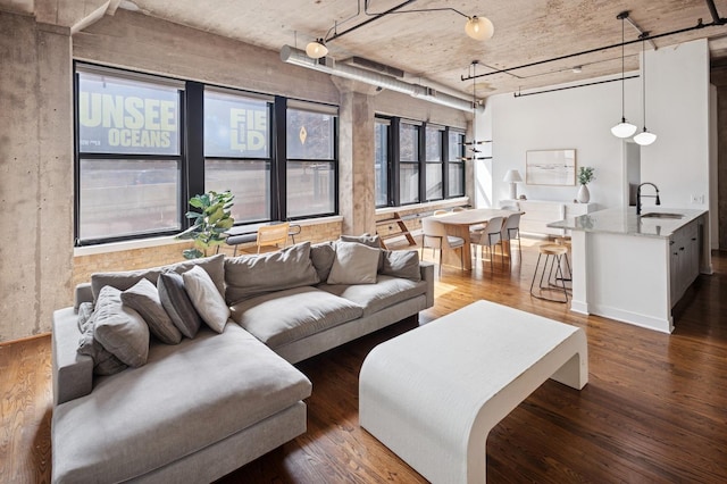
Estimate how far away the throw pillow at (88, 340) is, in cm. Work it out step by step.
Endpoints: (79, 305), (117, 373)
Physical span ~ 40.9 cm
Span in the image = sqrt((117 - 79)**2 + (373 - 305)**2) = 78 px
Focal length ~ 410 px
Distance = focal length * physical span / span in the image = 410 * 40.9 / 78 = 215.0 cm
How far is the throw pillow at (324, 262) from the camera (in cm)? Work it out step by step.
Endpoints: (319, 243), (325, 282)
Physical span ~ 38.7 cm
Span in the image = sqrt((325 - 319)**2 + (282 - 243)**2) = 39 px
Distance = focal length * physical span / span in the image = 410 * 38.7 / 39 = 406.8 cm
